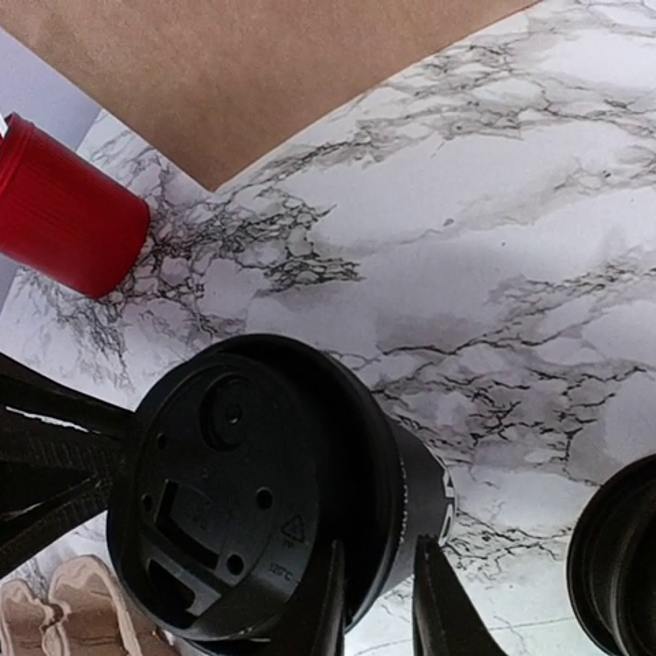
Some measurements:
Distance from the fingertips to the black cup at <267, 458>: 3.4 cm.
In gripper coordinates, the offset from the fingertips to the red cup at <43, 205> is 24.5 cm to the left, 4.2 cm up and 23.4 cm forward.
